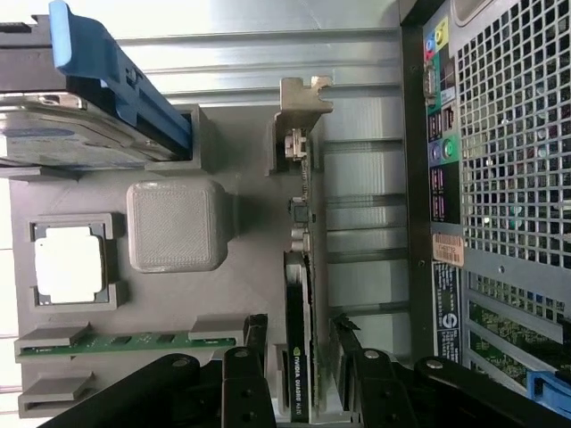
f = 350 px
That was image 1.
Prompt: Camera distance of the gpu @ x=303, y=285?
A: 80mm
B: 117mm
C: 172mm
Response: C

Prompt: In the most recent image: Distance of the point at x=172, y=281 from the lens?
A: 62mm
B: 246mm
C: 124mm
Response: B

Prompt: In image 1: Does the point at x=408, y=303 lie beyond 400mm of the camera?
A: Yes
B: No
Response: B

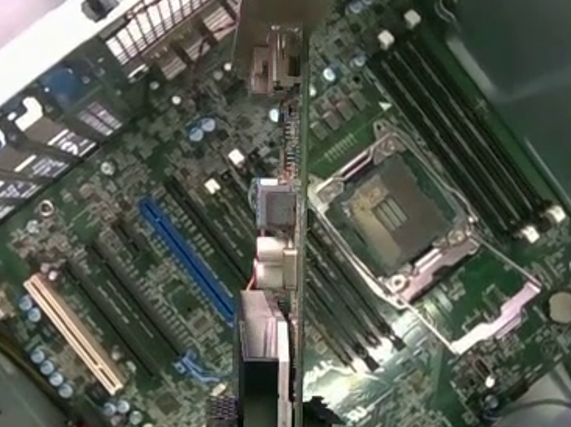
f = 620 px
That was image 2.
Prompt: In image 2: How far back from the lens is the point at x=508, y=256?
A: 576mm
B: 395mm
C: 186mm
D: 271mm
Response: B

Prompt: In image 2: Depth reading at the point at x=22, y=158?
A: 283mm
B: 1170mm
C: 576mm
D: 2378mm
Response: A

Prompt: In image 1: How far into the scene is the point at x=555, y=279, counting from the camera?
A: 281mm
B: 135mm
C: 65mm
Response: B

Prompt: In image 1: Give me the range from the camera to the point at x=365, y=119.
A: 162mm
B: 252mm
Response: B

